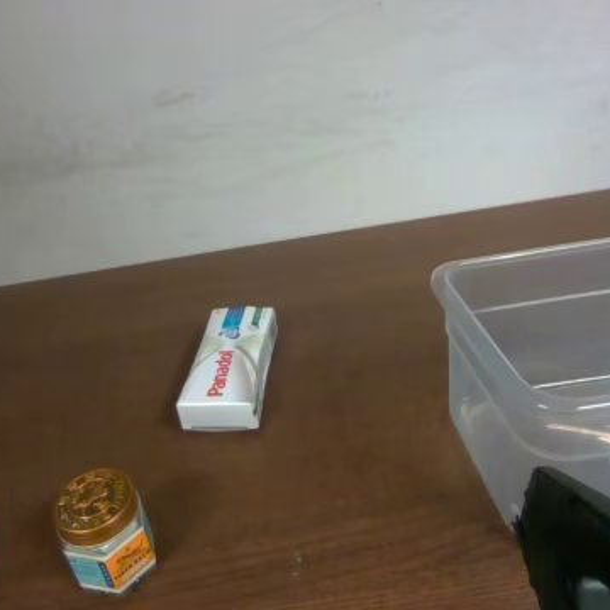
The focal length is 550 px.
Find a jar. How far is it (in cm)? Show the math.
Location: (102, 527)
Edge pixels: (62, 547), (147, 518)
Span in pixels = sqrt((147 - 62)**2 + (547 - 518)**2) = 90 px
Real span ~ 4.0 cm
Distance = focal length * real span / span in pixels = 550 * 4.0 / 90 = 24.4 cm
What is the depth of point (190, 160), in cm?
57.4
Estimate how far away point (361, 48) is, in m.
0.54
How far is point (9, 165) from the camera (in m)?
0.56
